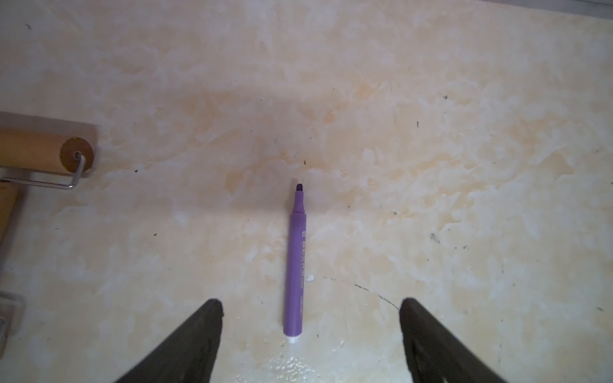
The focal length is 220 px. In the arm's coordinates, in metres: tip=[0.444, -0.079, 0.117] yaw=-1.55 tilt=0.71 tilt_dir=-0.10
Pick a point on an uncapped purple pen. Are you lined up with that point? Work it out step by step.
Uncapped purple pen: pixel (294, 265)
Spot straight below the gripper: (299, 279)
Gap right in the picture ~ -0.005 m
Gap up in the picture ~ 0.011 m
Picture right, in the arm's axes = (cos(yaw), sin(yaw)) = (cos(-1.55), sin(-1.55)) = (0.021, -1.000)
Picture up, in the arm's axes = (-sin(yaw), cos(yaw)) = (1.000, 0.021)
Move = gap right * picture right + gap up * picture up = -0.005 * (0.021, -1.000) + 0.011 * (1.000, 0.021) = (0.011, 0.005) m
Goal = tip + move = (0.444, -0.079) + (0.011, 0.005) = (0.455, -0.074) m
Length of the move = sqrt(0.011**2 + 0.005**2) = 0.012 m
Lined up (within 0.02 m)? 0.012 < 0.02, so yes
